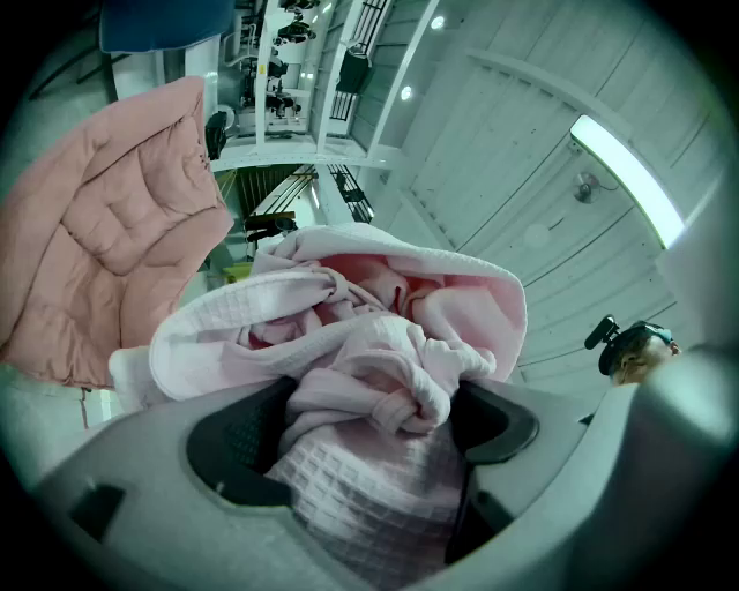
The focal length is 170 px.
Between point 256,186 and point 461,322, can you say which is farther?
point 256,186

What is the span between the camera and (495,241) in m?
1.480

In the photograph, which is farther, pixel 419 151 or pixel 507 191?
pixel 419 151

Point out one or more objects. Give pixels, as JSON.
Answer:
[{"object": "seat", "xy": [91, 231]}]

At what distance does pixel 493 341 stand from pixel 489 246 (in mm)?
1918

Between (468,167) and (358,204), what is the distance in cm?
390.6

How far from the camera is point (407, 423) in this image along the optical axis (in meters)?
0.071

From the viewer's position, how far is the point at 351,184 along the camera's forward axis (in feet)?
16.724

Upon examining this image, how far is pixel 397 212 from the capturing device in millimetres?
2646

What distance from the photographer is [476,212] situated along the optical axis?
1577mm

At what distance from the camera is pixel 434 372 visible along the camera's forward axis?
0.274 feet

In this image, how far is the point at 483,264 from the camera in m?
0.103

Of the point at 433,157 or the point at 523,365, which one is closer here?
the point at 523,365

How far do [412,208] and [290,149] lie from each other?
62.40 inches

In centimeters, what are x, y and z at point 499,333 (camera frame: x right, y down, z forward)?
(9.1, 2.8, 10.5)

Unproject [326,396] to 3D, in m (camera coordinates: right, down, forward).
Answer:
(-0.022, 0.050, 0.077)

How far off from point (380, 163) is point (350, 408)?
1797 mm

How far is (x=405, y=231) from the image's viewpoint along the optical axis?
102.07 inches
